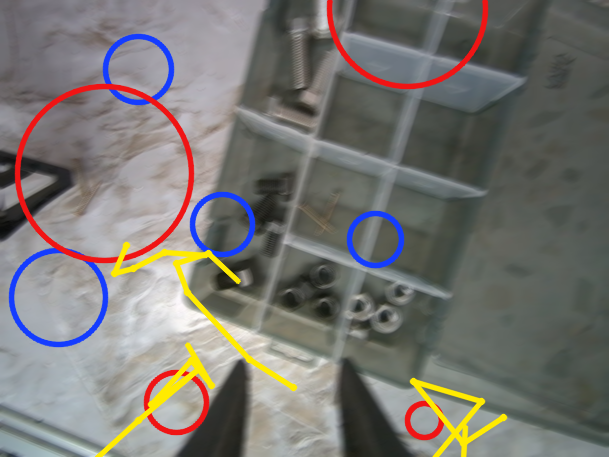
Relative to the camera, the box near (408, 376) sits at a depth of 0.21m.
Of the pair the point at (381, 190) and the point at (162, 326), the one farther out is the point at (162, 326).
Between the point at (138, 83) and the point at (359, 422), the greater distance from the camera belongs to the point at (138, 83).
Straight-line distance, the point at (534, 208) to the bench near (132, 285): 0.39m.
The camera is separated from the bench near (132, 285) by 0.26m.
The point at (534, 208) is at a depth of 0.24m.
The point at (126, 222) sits 0.26m from the camera.
